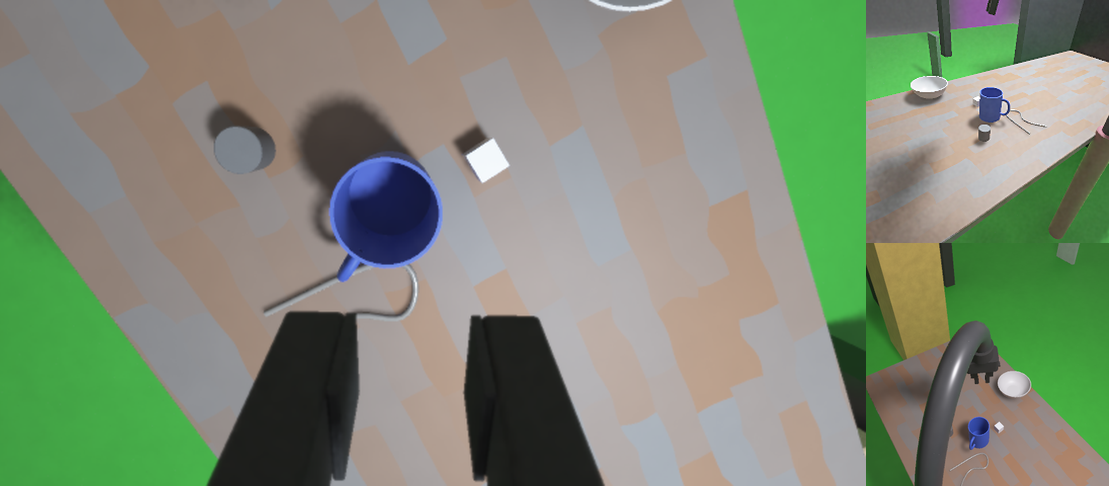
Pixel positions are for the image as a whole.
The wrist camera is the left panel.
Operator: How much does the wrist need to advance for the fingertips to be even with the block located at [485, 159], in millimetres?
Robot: Approximately 337 mm.
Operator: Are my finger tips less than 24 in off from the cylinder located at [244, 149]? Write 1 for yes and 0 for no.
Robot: 1
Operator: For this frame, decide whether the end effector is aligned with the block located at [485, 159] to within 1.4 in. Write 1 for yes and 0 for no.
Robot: 0
